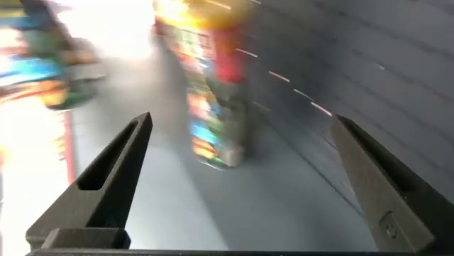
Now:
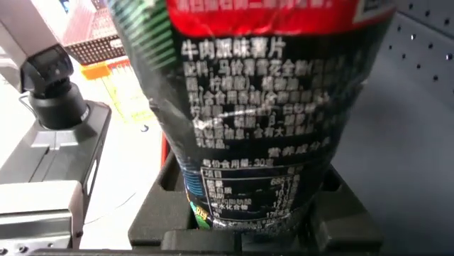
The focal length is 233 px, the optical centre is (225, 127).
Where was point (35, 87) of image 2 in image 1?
out of view
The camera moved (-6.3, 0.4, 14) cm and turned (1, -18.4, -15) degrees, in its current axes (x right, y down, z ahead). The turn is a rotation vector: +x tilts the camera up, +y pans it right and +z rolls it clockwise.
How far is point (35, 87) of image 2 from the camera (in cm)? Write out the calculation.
Match in image 1: out of view, so can't triangulate
Depth by eye ≈ 35.7 cm
